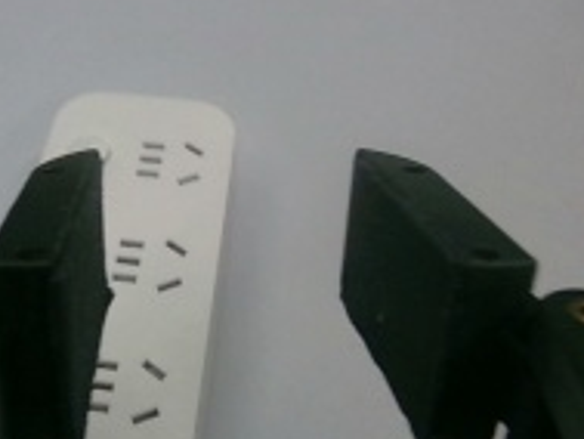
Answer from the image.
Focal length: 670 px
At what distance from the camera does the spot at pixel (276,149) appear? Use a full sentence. The image puts the spot at pixel (276,149) at a depth of 11 inches.
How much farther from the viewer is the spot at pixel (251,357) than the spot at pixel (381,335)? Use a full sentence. The additional distance from the camera to the spot at pixel (251,357), beyond the spot at pixel (381,335), is 5 inches.
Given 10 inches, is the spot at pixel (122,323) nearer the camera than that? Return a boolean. true
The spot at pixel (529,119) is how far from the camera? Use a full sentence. The spot at pixel (529,119) sits 12 inches from the camera.
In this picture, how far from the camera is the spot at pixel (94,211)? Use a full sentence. From the viewpoint of this photo, the spot at pixel (94,211) is 4 inches away.
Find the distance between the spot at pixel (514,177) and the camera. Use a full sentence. The camera's distance to the spot at pixel (514,177) comes out to 11 inches.
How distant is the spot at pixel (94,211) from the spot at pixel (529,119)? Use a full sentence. The distance separating the spot at pixel (529,119) and the spot at pixel (94,211) is roughly 10 inches.
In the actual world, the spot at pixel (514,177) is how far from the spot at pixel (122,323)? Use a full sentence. The real-world distance between the spot at pixel (514,177) and the spot at pixel (122,323) is approximately 7 inches.
